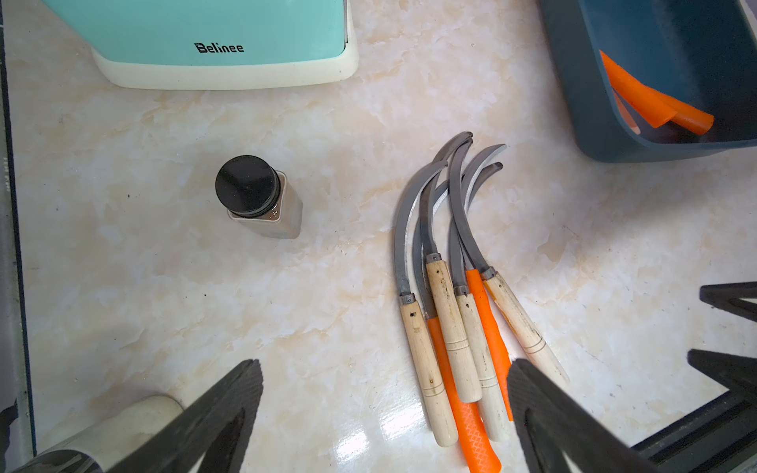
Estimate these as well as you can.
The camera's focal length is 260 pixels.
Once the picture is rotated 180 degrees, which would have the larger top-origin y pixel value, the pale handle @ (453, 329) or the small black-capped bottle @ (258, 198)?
The small black-capped bottle
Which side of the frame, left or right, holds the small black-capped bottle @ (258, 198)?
Left
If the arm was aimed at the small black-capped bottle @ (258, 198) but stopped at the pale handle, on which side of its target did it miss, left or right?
Right
